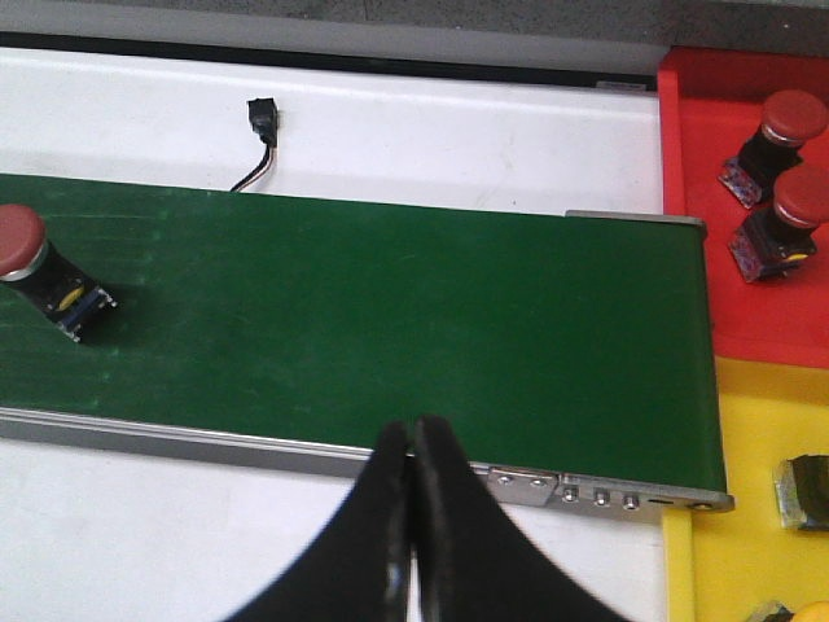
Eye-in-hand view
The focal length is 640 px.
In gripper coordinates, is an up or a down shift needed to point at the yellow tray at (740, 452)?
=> down
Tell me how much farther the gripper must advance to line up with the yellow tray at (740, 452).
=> around 216 millimetres
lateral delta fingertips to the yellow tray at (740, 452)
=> right by 184 millimetres
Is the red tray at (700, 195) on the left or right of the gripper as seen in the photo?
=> right
